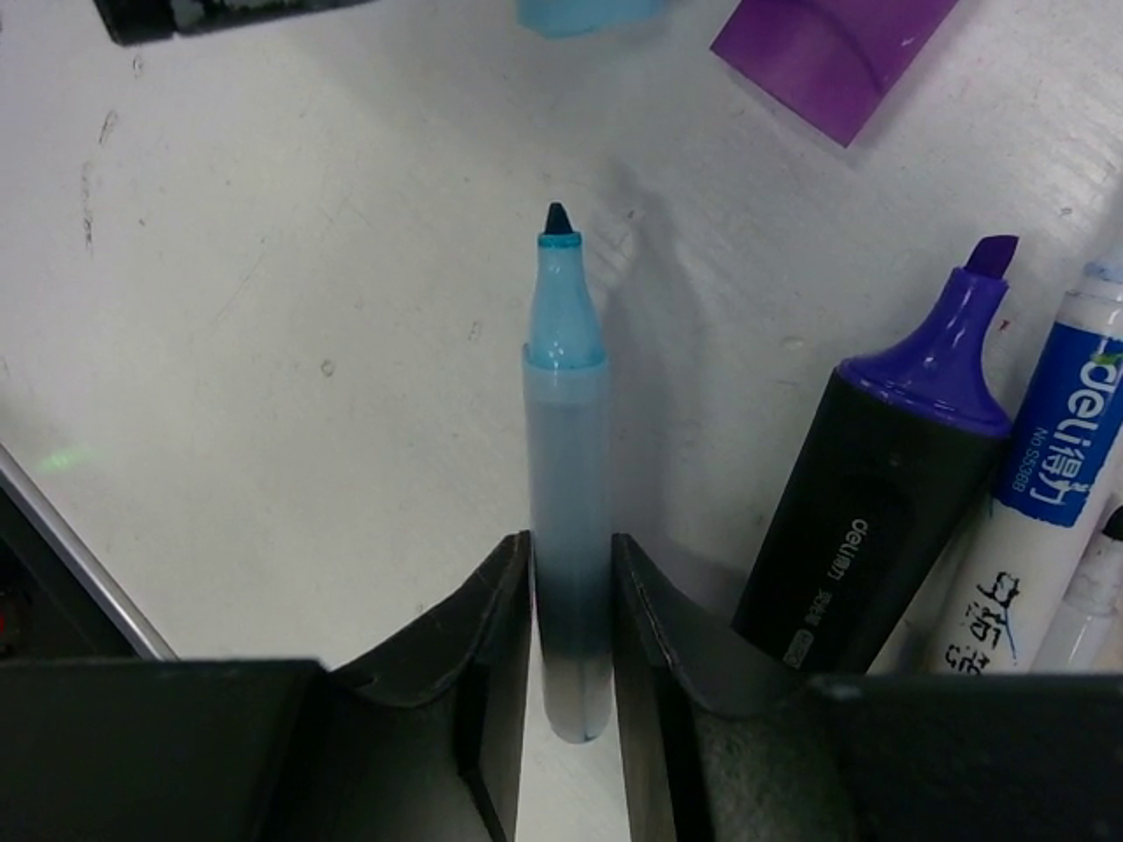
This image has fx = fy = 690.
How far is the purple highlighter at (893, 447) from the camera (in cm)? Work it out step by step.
True size ≈ 2.8 cm
Edge pixels: (814, 414), (984, 485)
Size in pixels = sqrt((984 - 814)^2 + (485 - 414)^2) = 184 px
Depth = focal length * true size / size in pixels = 690 * 2.8 / 184 = 10.5 cm
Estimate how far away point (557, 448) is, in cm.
11.3
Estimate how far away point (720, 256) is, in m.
0.12
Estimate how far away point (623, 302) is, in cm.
13.5
